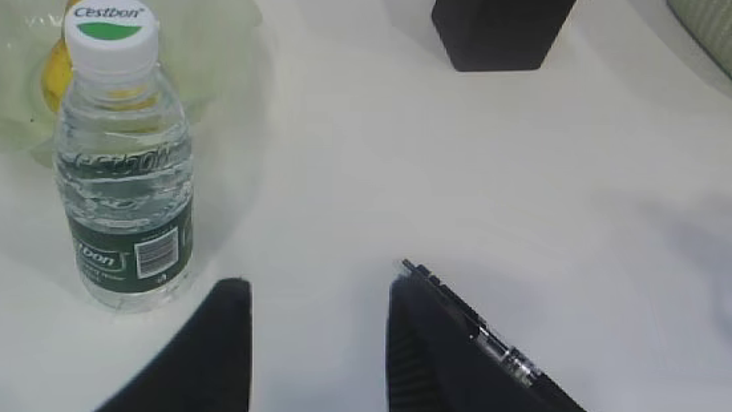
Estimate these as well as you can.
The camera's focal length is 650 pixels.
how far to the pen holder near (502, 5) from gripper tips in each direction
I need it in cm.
right by 13.4 centimetres, up by 0.3 centimetres and forward by 37.4 centimetres

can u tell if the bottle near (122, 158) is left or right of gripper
left

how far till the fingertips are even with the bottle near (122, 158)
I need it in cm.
14.1 centimetres

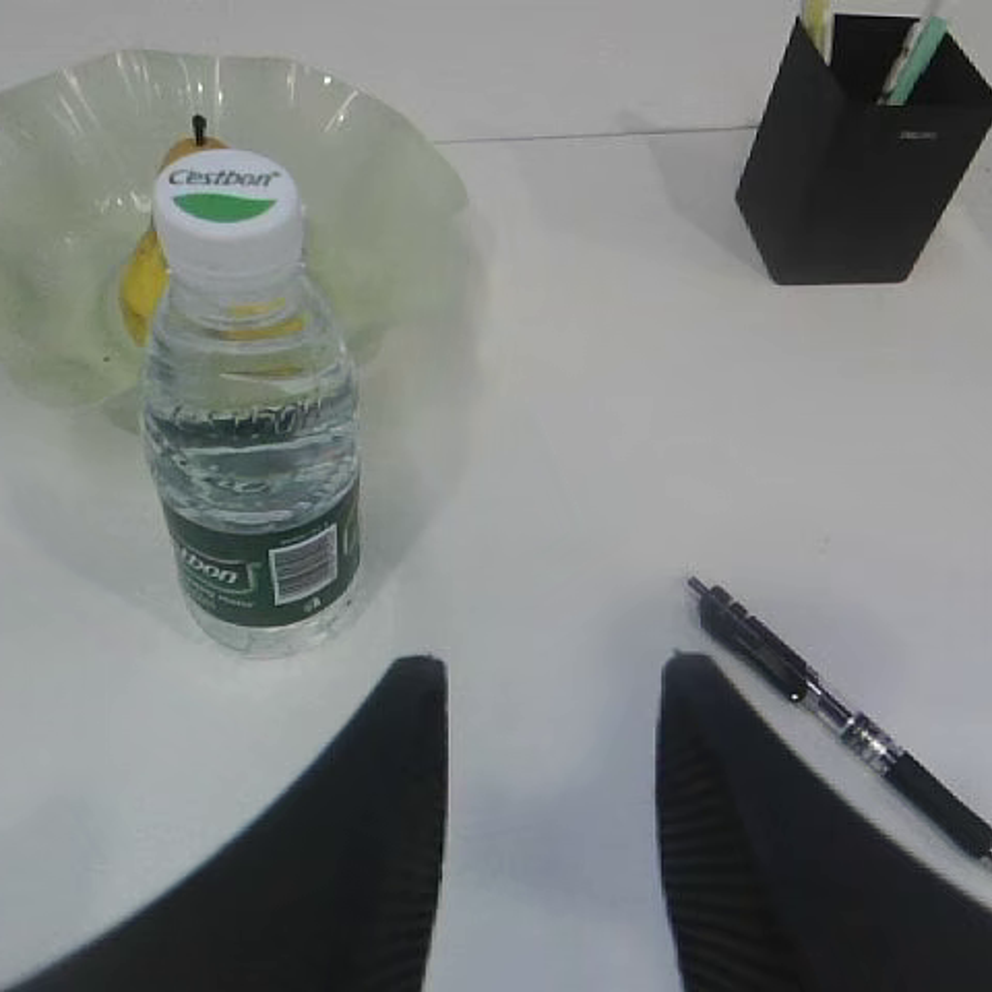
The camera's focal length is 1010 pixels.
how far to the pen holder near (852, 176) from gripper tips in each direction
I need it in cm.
right by 13.7 centimetres, up by 2.8 centimetres and forward by 37.3 centimetres

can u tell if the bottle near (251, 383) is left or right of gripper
left

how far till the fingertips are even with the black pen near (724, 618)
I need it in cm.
22.7 centimetres

